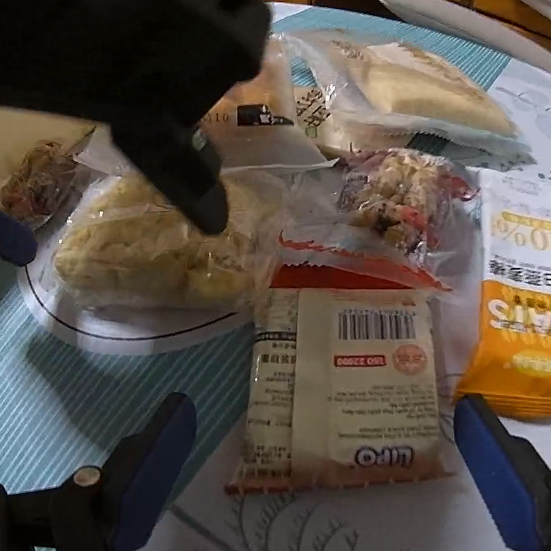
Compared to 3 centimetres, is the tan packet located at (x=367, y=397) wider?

yes

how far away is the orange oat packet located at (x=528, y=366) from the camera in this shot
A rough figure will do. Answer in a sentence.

The camera sees the orange oat packet located at (x=528, y=366) at a depth of 12 centimetres.

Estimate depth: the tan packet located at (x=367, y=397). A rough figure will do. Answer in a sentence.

From the viewpoint of this photo, the tan packet located at (x=367, y=397) is 12 centimetres away.

